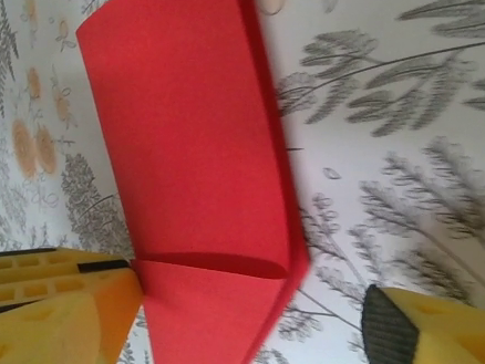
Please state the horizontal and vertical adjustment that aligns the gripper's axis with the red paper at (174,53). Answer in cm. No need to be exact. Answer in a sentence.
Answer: For a straight-on approach to the red paper, shift the end effector 2cm to the left and 4cm up.
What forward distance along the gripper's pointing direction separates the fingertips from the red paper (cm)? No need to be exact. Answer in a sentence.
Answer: The forward distance from the fingertips along the gripper's pointing direction to the red paper is 7cm.
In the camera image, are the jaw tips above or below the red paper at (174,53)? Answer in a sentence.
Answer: The jaw tips appear below the red paper at (174,53) in the camera image.
